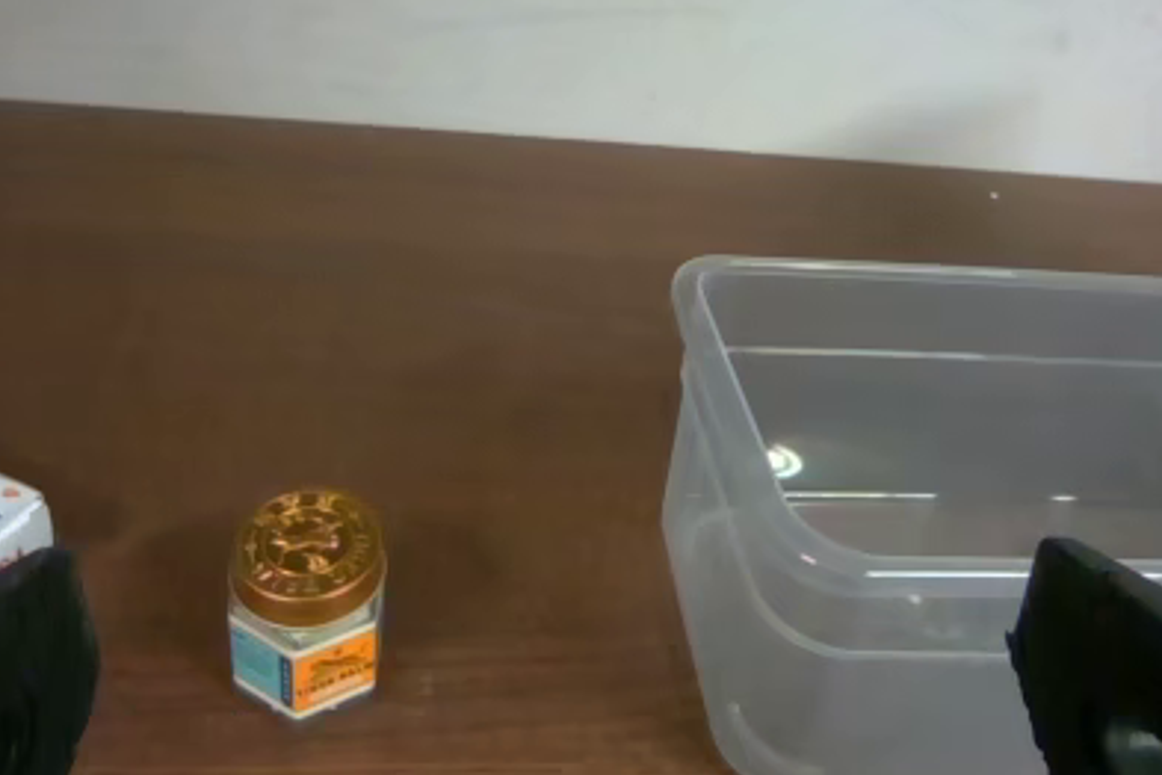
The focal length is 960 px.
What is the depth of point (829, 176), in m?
0.636
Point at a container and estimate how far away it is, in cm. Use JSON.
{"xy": [938, 415], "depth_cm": 34.8}
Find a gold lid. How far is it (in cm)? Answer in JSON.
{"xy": [308, 554], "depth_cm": 24.5}
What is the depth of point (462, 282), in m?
0.468
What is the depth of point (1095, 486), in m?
0.370
